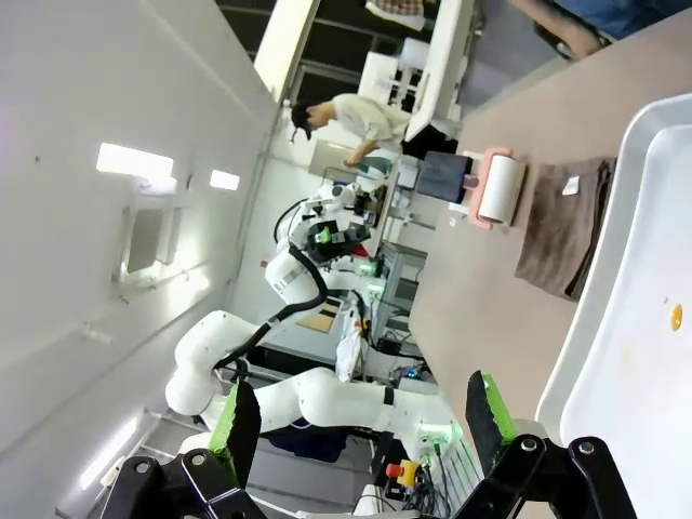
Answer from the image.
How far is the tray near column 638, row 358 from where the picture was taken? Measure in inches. ~10.5 in.
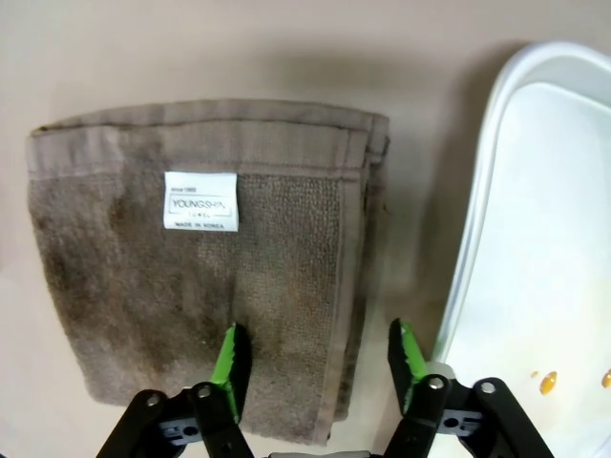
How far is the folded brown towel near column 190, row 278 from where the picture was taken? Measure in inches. ~5.7 in.
